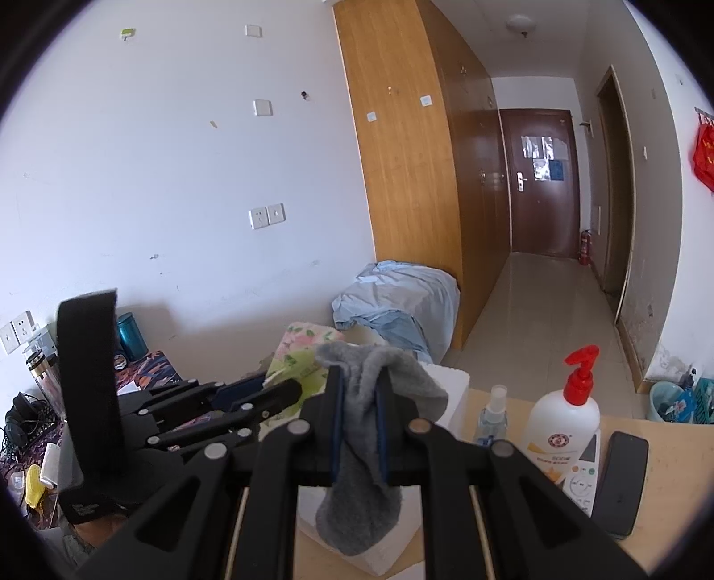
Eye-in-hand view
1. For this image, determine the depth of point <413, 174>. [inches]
55.0 inches.
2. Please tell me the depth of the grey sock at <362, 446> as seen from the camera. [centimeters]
9.7 centimeters.
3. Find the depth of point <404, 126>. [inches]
50.4 inches.
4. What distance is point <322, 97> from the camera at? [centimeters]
119.9 centimeters.
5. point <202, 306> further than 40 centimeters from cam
Yes.
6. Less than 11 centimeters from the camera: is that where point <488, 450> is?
Yes.
